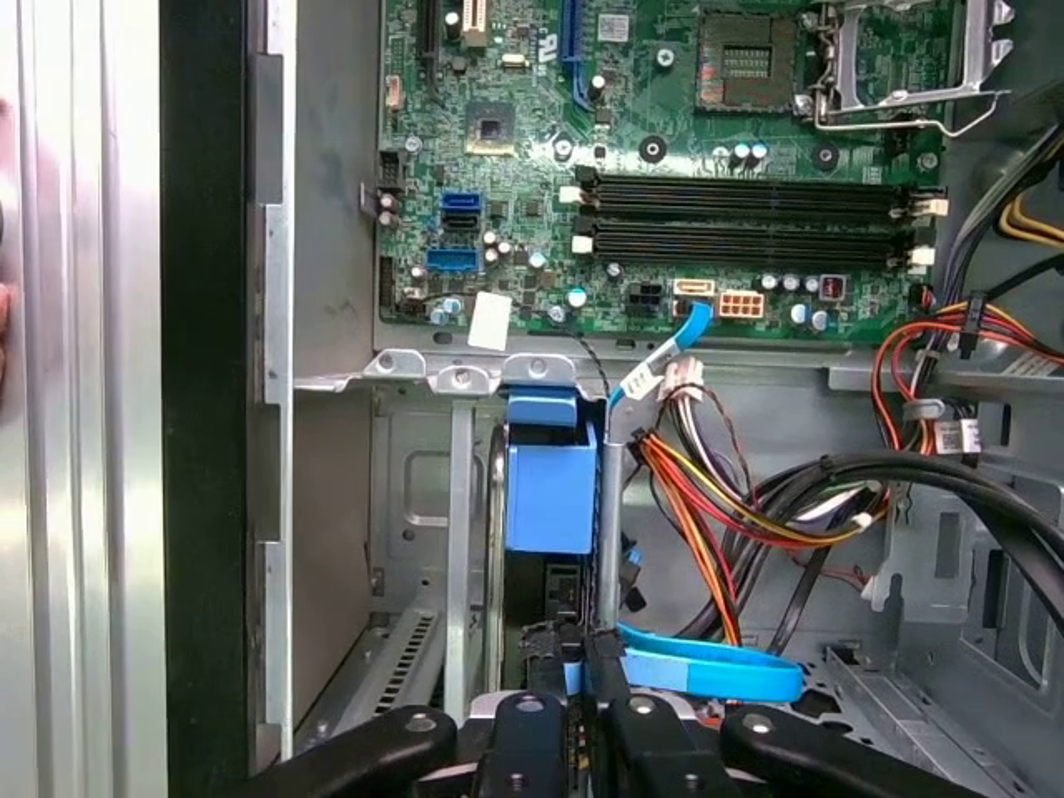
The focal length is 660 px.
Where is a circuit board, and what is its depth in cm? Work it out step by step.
Pixel: (667, 92)
Edge pixels: (381, 162), (938, 174)
Size in pixels = sqrt((938 - 381)^2 + (174 - 162)^2) = 557 px
True size: about 24.7 cm
Distance from the camera = focal length * true size / size in pixels = 660 * 24.7 / 557 = 29.3 cm
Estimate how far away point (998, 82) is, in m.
0.262
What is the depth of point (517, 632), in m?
0.168
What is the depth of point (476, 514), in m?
0.170
